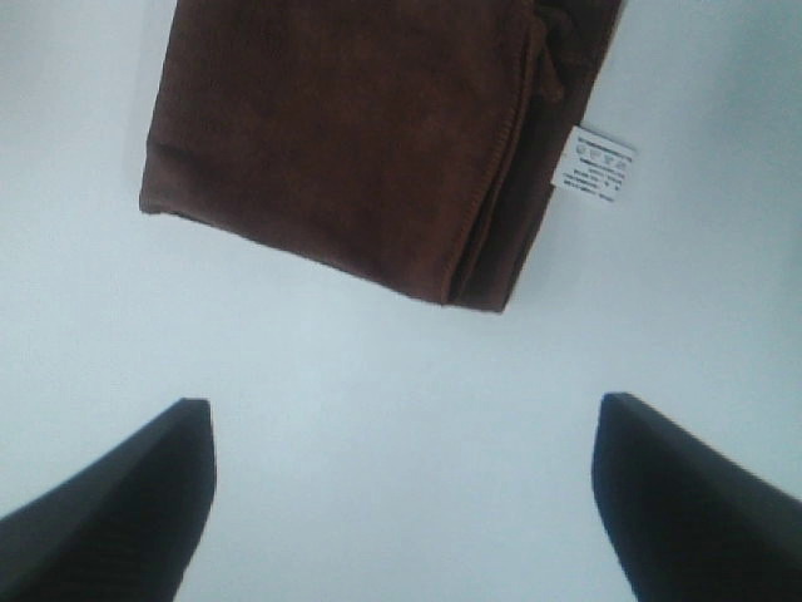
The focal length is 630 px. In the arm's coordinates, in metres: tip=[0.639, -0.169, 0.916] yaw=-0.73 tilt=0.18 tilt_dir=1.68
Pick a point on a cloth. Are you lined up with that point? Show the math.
Cloth: at (374, 138)
Spot straight below the gripper: (441, 266)
Error right in the picture ≈ -0.030 m
Error up in the picture ≈ 0.053 m
Picture right, in the arm's axes = (cos(yaw), sin(yaw)) = (cos(-0.73), sin(-0.73)) = (0.745, -0.667)
Picture up, in the arm's axes = (-sin(yaw), cos(yaw)) = (0.667, 0.745)
Move = error right × picture right + error up × picture up = -0.030 × (0.745, -0.667) + 0.053 × (0.667, 0.745) = (0.013, 0.059) m
Target = tip + move = (0.639, -0.169) + (0.013, 0.059) = (0.652, -0.110) m
Length of the move = √(0.013² + 0.059²) = 0.060 m
Lined up (within 0.02 m)? 0.060 ≥ 0.02, so no
